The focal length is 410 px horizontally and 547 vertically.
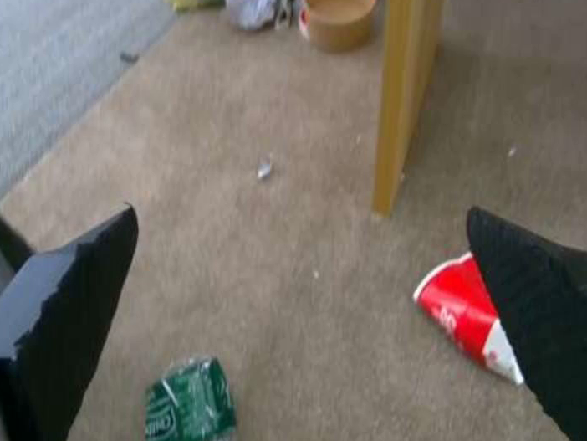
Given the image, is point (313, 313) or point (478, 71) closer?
point (313, 313)

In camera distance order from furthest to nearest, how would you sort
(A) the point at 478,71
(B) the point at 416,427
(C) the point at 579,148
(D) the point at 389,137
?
(A) the point at 478,71 → (C) the point at 579,148 → (D) the point at 389,137 → (B) the point at 416,427

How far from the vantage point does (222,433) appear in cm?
37.3

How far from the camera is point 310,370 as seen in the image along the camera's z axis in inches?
16.37

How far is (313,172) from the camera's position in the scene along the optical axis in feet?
1.933

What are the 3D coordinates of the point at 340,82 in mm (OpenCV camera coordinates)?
(82, -183, 720)

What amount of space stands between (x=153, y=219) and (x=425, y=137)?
40.8cm

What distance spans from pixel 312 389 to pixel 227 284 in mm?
146

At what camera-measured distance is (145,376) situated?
16.68 inches

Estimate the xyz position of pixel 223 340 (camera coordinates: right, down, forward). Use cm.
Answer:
(-7.8, 10.0, 44.3)

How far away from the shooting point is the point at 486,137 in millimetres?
605

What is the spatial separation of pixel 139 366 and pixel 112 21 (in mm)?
775

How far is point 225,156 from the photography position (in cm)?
62.6

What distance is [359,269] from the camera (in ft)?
1.592

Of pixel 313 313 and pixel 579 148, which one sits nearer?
pixel 313 313

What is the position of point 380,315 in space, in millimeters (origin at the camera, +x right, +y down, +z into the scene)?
(95, 78, 448)

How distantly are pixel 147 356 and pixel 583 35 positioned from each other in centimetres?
82.7

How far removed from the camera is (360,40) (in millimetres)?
777

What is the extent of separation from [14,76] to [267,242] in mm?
712

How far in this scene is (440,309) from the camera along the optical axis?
1.369 feet

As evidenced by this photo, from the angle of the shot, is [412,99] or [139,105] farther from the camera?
[139,105]

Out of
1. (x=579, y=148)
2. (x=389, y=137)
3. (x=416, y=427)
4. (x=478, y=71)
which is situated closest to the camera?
(x=416, y=427)

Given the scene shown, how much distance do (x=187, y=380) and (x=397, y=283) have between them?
0.245 m
